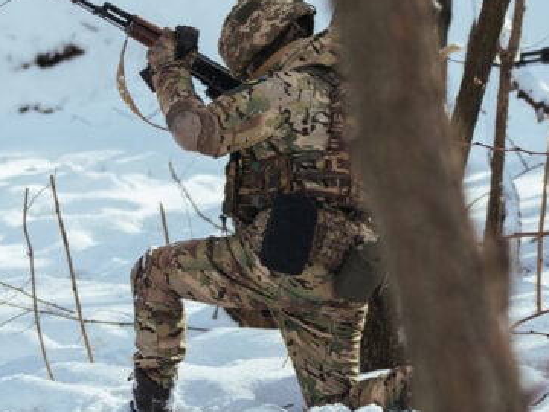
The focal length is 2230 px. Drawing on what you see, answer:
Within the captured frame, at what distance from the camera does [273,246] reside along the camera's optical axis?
20.2ft

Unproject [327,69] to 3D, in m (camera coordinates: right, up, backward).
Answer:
(0.15, 0.39, -6.37)

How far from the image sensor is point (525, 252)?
12.6m

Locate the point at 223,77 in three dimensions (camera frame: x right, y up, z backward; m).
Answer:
(-0.16, 0.40, -6.97)

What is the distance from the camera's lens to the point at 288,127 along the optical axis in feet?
20.3

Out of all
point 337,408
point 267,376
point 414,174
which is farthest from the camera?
point 267,376

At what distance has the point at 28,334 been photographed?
8519 mm

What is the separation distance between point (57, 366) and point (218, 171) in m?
9.79

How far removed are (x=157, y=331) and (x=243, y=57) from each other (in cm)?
87

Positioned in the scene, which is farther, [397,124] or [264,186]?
[264,186]

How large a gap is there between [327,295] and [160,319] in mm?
621

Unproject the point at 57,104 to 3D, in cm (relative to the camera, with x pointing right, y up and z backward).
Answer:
(-205, 96, -2100)

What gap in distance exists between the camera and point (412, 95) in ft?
4.20

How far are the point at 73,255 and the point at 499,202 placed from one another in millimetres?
4547

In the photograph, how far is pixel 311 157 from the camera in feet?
20.7

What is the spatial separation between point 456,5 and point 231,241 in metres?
18.4

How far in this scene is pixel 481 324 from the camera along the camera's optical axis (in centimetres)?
127

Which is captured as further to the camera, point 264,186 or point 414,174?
point 264,186

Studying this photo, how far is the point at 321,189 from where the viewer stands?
6303mm

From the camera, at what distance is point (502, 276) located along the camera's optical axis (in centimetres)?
127

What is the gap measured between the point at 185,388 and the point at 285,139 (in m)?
1.22

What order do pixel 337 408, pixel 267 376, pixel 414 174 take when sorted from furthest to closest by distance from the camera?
pixel 267 376, pixel 337 408, pixel 414 174
